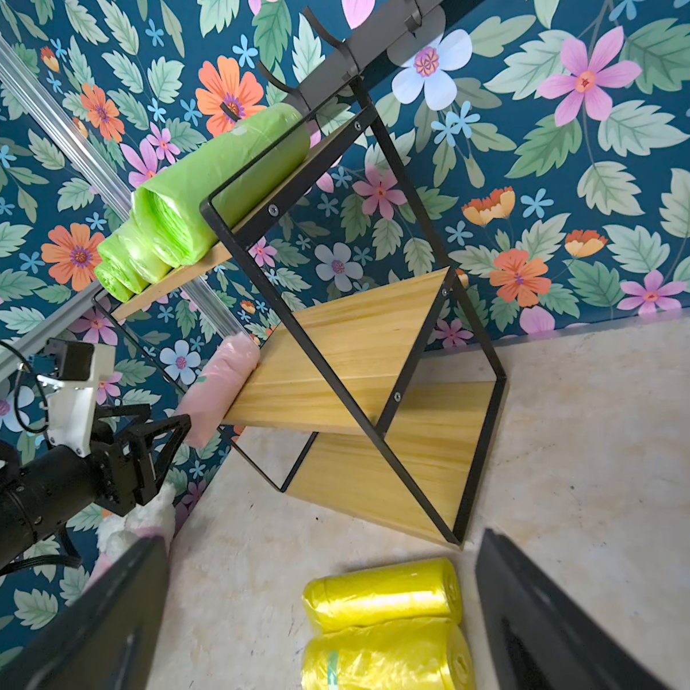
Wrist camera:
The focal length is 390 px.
Q: Report the horizontal and vertical correction that brings the gripper in line with the yellow roll at (398,655). Answer in mm.
A: 65 mm to the right, then 247 mm down
Q: find the forward offset of the yellow roll at (398,655) from the fingertips along the tool axis
Answer in mm.
A: 100 mm
Q: Fingertips to the pink trash-bag roll at (207,401), what's the distance? Answer in mm.
A: 380 mm
